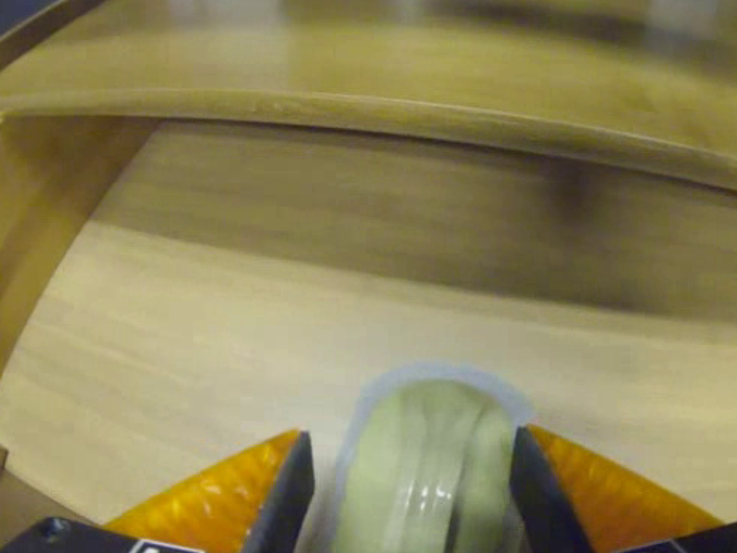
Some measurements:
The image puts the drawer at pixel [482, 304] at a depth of 21.0 cm.
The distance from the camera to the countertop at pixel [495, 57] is 13.6 cm.
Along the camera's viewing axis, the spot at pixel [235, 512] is 9.5 cm out.
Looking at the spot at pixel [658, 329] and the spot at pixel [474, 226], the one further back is the spot at pixel [474, 226].
